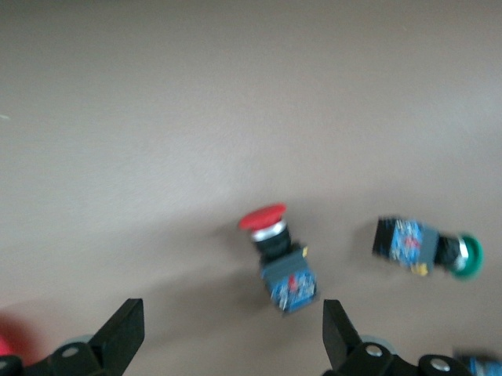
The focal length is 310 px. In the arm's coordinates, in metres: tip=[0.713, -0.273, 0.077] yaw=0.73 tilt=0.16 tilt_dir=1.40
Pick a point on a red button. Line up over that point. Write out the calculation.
Red button: at (262, 218)
Going straight down, the gripper lands at: (227, 268)
Offset right in the image ≈ 0.026 m
Offset up in the image ≈ 0.043 m
Image right, in the arm's axes = (cos(yaw), sin(yaw)) = (cos(0.73), sin(0.73)) = (0.745, 0.667)
Image up, in the arm's axes = (-sin(yaw), cos(yaw)) = (-0.667, 0.745)
Move = offset right * image right + offset up * image up = 0.026 * (0.745, 0.667) + 0.043 * (-0.667, 0.745) = (-0.009, 0.049) m
Goal = tip + move = (0.713, -0.273) + (-0.009, 0.049) = (0.704, -0.224) m
Length of the move = sqrt((-0.009)^2 + 0.049^2) = 0.050 m
Lined up before the move (within 0.02 m)? 0.050 >= 0.02, so no
